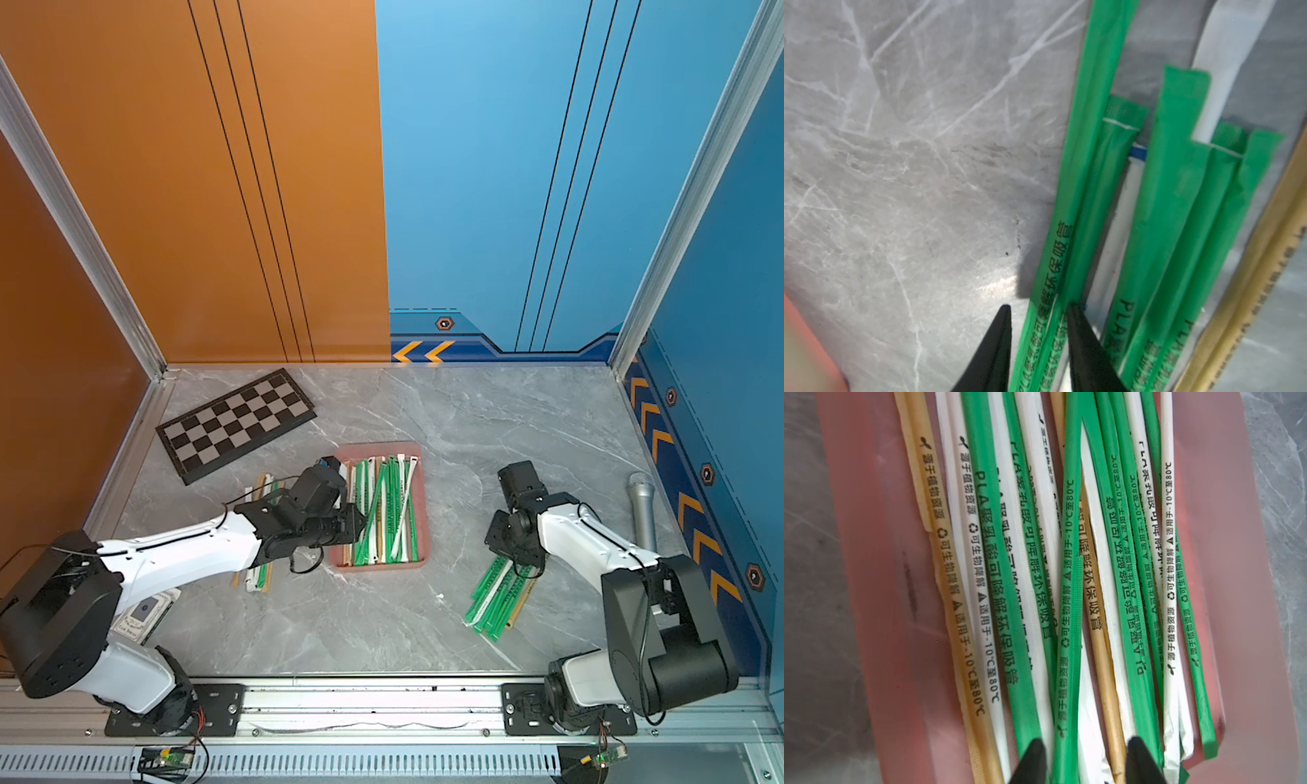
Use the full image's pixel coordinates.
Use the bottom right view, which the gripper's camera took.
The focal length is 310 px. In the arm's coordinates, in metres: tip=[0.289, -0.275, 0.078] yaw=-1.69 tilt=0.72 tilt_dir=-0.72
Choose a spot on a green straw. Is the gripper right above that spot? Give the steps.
Green straw: at (1071, 596)
Where the gripper would land: (1040, 709)
Offset right in the image ≈ 0.011 m
Offset up in the image ≈ 0.049 m
Image right, in the arm's axes = (cos(yaw), sin(yaw)) = (cos(-1.69), sin(-1.69)) = (-0.119, -0.993)
Image up, in the arm's axes = (-sin(yaw), cos(yaw)) = (0.993, -0.119)
Move = offset right * image right + offset up * image up = 0.011 * (-0.119, -0.993) + 0.049 * (0.993, -0.119) = (0.047, -0.017) m
Goal = tip + move = (0.289, -0.275) + (0.047, -0.017) = (0.336, -0.292) m
Distance to move = sqrt(0.047^2 + (-0.017)^2) = 0.050 m
Lined up (within 0.02 m)? 0.050 >= 0.02, so no
